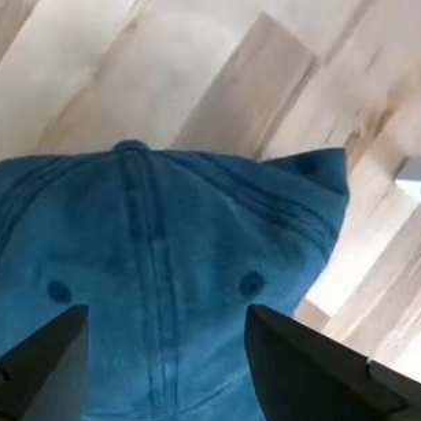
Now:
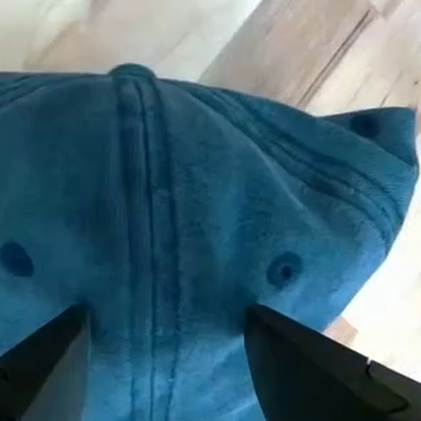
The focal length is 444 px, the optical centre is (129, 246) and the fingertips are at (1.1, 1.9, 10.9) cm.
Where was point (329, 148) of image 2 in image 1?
[279, 190]
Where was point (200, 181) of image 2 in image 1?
[184, 231]
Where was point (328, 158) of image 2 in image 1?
[278, 197]
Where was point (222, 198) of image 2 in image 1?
[200, 241]
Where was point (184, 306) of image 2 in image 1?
[181, 317]
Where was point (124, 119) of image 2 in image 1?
[128, 191]
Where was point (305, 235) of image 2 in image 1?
[263, 257]
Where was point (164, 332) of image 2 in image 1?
[168, 335]
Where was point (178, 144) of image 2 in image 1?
[167, 206]
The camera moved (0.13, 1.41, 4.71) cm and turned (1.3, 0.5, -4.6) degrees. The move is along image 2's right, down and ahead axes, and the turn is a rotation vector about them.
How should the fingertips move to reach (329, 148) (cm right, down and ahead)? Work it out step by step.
In image 1: (279, 190)
Lens distortion: small
With the camera's turn undone = (279, 190) rotated by (-1.3, -0.5, 4.6) degrees = (278, 212)
Disparity in y = 212 − 148 = 64 px
Pixels from centre = 212 − 246 = -34 px
Depth = (focal length × move down − pixels from centre × move ahead) ÷ disparity = (444 × 1.41 − (-34) × 4.71) ÷ 64 = (626.04 − (-160.14)) ÷ 64 = 786.18 ÷ 64 = 12.3 cm
Right of the camera = (x − centre x) × depth ÷ focal length = (329 − 129) × 12.3 ÷ 444 = 5.5 cm
Down from the camera = (y − centre y) × depth ÷ focal length = (148 − 246) × 12.3 ÷ 444 = -2.7 cm
From the fingertips = (right, down, depth) − fingertips = (5.5, -2.7, 12.3) − (1.1, 1.9, 10.9) = (4.4, -4.6, 1.4) cm
Would closing now pinch that exact spot? no
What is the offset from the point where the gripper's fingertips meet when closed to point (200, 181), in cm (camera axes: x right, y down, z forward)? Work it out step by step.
In image 1: (184, 231)
Lens distortion: small
With the camera's turn undone = (184, 231) rotated by (-1.3, -0.5, 4.6) degrees = (181, 245)
Disparity in y = 245 − 181 = 64 px
Pixels from centre = 245 − 246 = -1 px
Depth = (focal length × move down − pixels from centre × move ahead) ÷ disparity = (444 × 1.41 − (-1) × 4.71) ÷ 64 = (626.04 − (-4.71)) ÷ 64 = 630.75 ÷ 64 = 9.9 cm
Right of the camera = (x − centre x) × depth ÷ focal length = (200 − 129) × 9.9 ÷ 444 = 1.6 cm
Down from the camera = (y − centre y) × depth ÷ focal length = (181 − 246) × 9.9 ÷ 444 = -1.4 cm
From the fingertips = (right, down, depth) − fingertips = (1.6, -1.4, 9.9) − (1.1, 1.9, 10.9) = (0.5, -3.3, -1.0) cm
Would closing now pinch that exact spot? no
